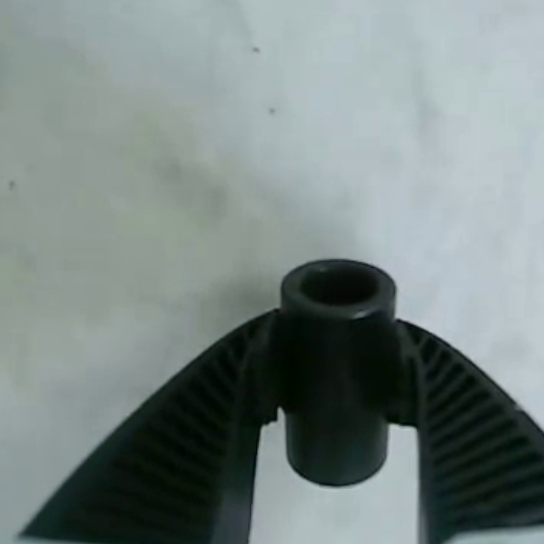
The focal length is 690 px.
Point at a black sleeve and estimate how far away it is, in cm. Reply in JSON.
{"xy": [337, 367], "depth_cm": 11.9}
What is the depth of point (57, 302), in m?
0.137
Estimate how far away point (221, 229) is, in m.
0.139
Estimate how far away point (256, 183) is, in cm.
13.8
